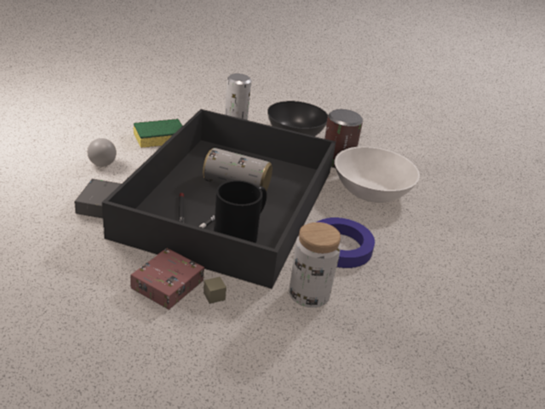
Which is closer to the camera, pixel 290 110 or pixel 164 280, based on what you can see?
pixel 164 280

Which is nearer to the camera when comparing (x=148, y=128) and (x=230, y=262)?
(x=230, y=262)

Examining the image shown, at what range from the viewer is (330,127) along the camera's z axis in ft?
4.18

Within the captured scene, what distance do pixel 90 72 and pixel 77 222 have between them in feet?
2.18

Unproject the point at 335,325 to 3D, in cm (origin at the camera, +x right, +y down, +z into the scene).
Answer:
(9.5, 18.3, 92.4)

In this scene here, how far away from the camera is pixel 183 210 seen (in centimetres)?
111.2

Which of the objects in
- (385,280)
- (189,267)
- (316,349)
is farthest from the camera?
(385,280)

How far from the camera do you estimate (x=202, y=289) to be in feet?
3.15

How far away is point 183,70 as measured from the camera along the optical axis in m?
1.67

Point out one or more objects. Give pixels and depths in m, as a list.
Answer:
- bowl [375,174]: 1.290 m
- sponge [155,131]: 1.308 m
- ball [101,152]: 1.187 m
- mug [239,215]: 1.003 m

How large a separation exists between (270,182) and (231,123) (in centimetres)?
16.8

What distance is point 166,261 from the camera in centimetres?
96.2

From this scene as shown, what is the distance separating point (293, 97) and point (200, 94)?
0.24m

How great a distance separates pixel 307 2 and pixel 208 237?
1.62 meters

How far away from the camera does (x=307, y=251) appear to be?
2.931ft

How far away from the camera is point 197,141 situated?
52.37 inches

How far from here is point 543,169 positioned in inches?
55.80

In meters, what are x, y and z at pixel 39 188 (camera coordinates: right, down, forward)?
(-0.431, -0.029, 1.138)
